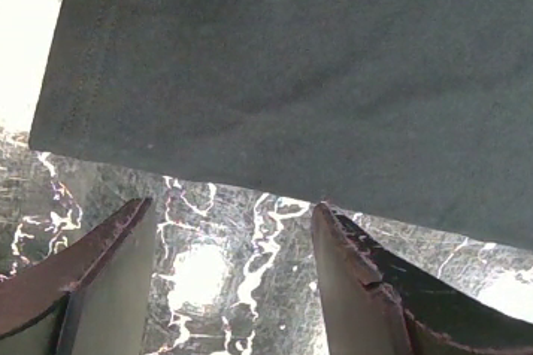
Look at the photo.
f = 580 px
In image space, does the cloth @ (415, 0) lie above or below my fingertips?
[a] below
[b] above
b
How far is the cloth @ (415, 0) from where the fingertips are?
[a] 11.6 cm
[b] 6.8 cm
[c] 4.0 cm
a
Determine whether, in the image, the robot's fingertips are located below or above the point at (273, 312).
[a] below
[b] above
b
